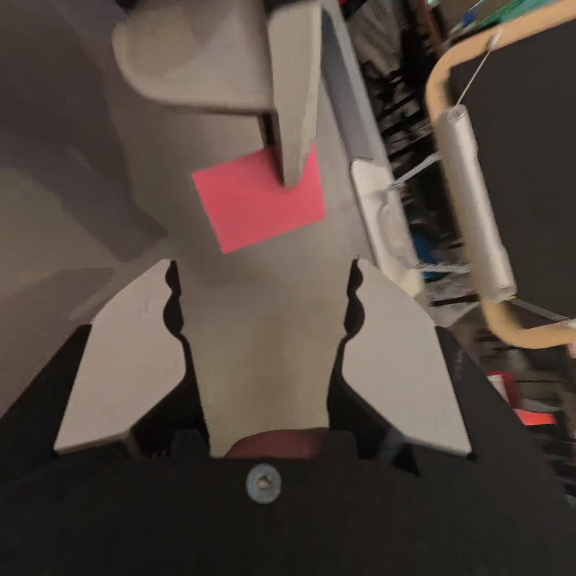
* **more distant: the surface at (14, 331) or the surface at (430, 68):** surface at (430, 68)
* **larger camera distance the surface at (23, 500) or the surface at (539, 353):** surface at (539, 353)
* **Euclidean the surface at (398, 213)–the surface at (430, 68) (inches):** 80.3
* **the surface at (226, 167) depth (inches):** 4.5
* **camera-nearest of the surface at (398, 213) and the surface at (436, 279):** surface at (398, 213)
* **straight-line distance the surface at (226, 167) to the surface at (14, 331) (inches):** 4.5
